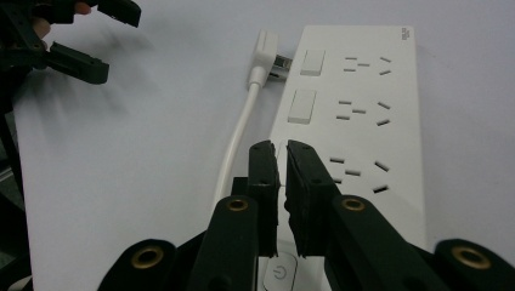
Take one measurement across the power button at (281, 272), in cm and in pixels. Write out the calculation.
Actual span: about 1.2 cm
Edges: (267, 269), (294, 276)
Span in pixels = sqrt((294 - 267)^2 + (276 - 269)^2) = 28 px
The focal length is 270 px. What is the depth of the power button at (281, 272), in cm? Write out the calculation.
Depth = focal length * actual span / span in pixels = 270 * 1.2 / 28 = 11.6 cm
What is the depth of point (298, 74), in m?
0.192
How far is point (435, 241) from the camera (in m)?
0.139
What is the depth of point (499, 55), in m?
0.203
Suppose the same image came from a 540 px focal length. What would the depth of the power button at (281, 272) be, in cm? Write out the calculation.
Depth = focal length * actual span / span in pixels = 540 * 1.2 / 28 = 23.1 cm
